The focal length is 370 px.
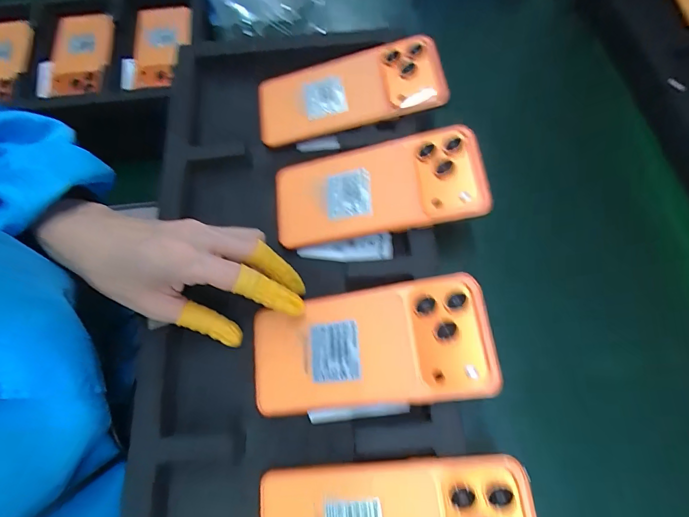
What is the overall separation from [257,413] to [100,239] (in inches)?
6.13

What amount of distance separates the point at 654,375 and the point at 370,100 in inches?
12.49

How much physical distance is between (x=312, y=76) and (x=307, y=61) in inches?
0.92

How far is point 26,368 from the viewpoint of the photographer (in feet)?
0.67

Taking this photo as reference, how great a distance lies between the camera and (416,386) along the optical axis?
0.795 feet

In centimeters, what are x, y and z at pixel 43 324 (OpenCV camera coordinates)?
(-17.1, 3.8, 21.2)

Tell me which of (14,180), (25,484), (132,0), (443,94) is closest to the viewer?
(25,484)

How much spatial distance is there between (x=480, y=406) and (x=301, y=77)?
323 millimetres

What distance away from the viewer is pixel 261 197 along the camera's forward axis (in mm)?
336

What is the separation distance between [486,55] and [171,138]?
1.066 feet

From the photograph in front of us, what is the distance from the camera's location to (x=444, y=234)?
0.30 metres

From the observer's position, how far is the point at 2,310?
0.651 ft

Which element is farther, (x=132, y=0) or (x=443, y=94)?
(x=132, y=0)

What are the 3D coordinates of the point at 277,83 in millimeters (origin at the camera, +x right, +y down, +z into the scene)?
(-63, -165, 353)

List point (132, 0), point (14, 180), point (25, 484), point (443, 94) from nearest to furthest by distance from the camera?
point (25, 484)
point (14, 180)
point (443, 94)
point (132, 0)

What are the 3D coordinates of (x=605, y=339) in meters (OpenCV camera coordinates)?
(0.207, 0.064, 0.297)

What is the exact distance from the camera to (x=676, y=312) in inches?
11.82

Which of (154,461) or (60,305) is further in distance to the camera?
(154,461)

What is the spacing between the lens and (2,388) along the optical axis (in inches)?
7.67

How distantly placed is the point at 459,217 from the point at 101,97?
18.92 inches

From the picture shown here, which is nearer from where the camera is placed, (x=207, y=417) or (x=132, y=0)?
(x=207, y=417)

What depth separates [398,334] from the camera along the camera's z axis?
257mm

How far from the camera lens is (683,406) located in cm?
28.5
